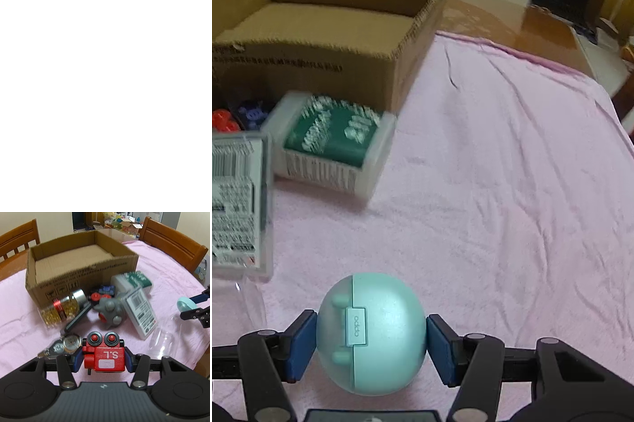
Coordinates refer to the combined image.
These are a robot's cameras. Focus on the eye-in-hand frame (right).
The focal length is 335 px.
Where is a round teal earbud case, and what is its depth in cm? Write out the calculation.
Pixel: (372, 334)
Edge pixels: (316, 334), (426, 334)
Apparent span = 426 - 316 = 110 px
Actual span: about 4.7 cm
Depth = focal length * actual span / apparent span = 335 * 4.7 / 110 = 14.3 cm
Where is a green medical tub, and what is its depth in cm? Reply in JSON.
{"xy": [334, 145], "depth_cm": 20.1}
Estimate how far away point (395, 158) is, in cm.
25.0
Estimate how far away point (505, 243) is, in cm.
21.6
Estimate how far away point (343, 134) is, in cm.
20.6
